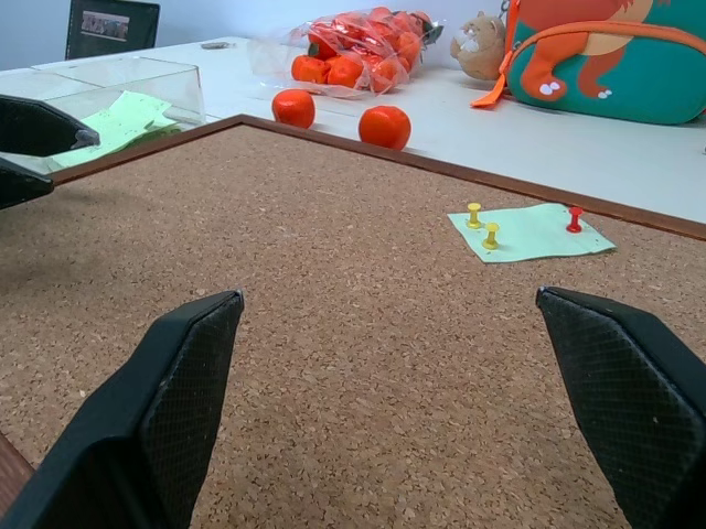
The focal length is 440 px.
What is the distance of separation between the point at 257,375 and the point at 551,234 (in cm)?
16.8

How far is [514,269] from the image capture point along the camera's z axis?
20.1 cm

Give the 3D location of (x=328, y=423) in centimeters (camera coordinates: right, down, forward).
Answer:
(-0.6, 4.8, 13.0)

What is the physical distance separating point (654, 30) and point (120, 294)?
1.694ft

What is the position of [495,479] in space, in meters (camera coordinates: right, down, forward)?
(0.040, 0.059, 0.117)

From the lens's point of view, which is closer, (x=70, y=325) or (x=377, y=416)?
(x=377, y=416)

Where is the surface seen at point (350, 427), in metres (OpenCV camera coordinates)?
(0.001, 0.049, 0.130)

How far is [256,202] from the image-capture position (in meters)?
0.25

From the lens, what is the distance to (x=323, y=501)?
11.1 cm

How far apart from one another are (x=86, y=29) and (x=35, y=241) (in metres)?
1.00

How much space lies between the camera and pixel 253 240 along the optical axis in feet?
0.71

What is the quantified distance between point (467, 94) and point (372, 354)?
1.557 ft

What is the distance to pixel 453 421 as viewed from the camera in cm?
13.2

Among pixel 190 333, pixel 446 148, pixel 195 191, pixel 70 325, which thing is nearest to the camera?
pixel 190 333

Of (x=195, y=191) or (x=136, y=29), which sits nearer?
(x=195, y=191)

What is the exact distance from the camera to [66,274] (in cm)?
19.0

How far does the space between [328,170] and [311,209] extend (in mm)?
60

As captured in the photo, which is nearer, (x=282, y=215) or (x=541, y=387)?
(x=541, y=387)

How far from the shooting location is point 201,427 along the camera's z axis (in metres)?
0.08

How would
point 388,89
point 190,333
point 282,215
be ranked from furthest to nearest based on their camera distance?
point 388,89, point 282,215, point 190,333

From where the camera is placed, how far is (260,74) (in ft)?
1.80

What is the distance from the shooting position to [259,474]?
0.12 m

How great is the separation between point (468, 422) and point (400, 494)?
0.03 meters
